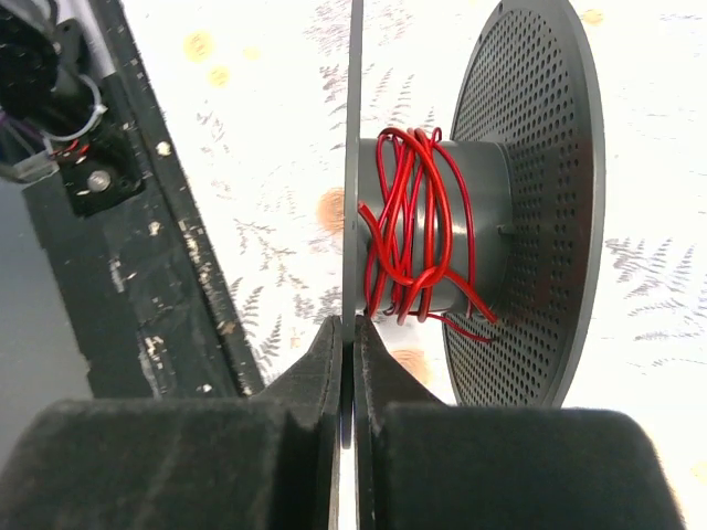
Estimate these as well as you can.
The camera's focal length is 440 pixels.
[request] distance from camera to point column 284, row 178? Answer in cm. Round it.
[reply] 38cm
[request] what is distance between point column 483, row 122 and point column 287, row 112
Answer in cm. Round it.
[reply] 24cm
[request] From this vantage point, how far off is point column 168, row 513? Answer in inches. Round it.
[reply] 1in
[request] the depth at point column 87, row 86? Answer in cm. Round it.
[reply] 38cm
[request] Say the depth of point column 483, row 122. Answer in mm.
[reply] 193mm
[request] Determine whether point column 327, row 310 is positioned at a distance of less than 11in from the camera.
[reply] No
